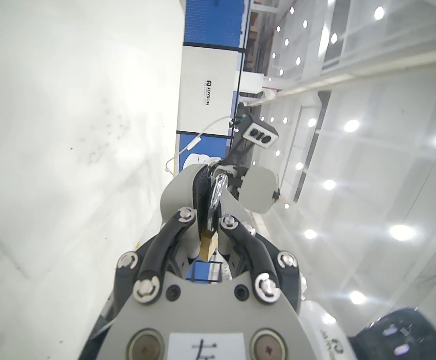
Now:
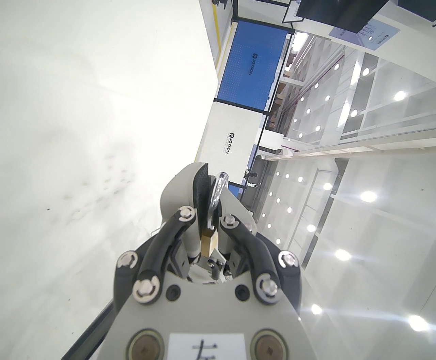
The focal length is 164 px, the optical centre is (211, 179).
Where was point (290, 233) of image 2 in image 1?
[280, 175]
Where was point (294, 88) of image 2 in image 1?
[268, 17]
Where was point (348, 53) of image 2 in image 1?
out of view
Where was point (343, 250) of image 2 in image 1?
[330, 180]
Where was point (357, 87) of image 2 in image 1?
[335, 7]
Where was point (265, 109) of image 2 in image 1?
[240, 46]
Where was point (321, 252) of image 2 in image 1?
[310, 184]
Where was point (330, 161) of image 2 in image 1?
[313, 95]
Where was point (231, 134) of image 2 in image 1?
[208, 82]
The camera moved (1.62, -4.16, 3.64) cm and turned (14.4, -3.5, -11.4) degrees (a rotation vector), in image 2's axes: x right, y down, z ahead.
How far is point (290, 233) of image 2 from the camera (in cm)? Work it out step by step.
Match in image 1: (280, 175)
Lens distortion: small
Corrected for the turn = (280, 175) rotated by (-14.4, 3.5, 11.4) degrees = (290, 233)
Parallax in x = 290 - 290 = 0 px, too small to triangulate
Depth ≈ 527.3 cm
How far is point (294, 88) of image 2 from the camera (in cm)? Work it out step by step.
Match in image 1: (268, 17)
Lens distortion: too large to triangulate
Depth ≈ 547.8 cm
